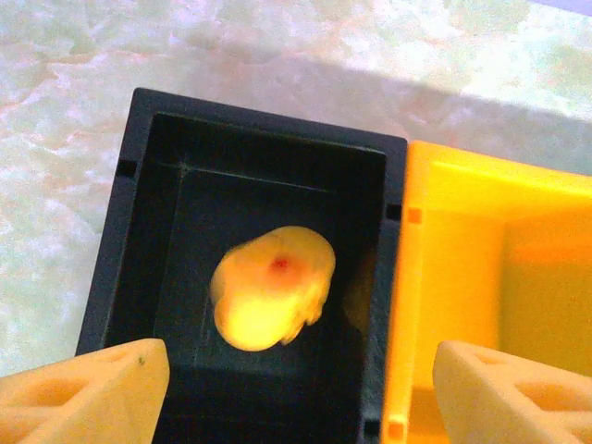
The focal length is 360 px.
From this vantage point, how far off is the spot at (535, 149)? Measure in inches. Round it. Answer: 10 inches
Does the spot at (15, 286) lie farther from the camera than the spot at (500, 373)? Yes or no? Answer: yes
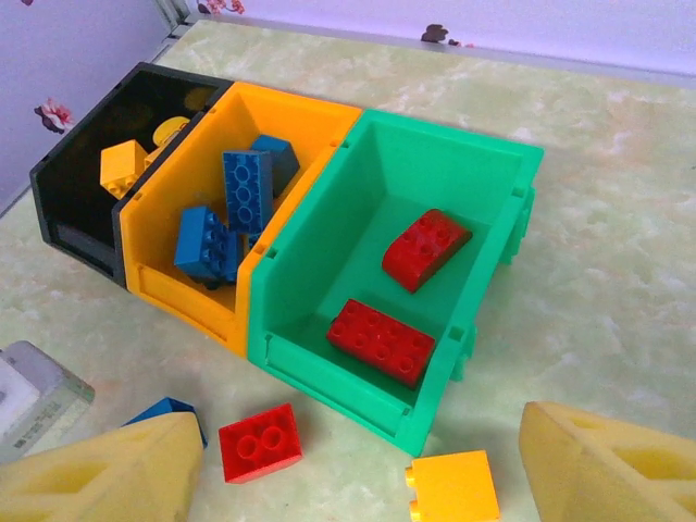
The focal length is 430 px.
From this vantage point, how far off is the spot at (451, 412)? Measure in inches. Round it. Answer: 10 inches
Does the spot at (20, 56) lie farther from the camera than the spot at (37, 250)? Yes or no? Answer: yes
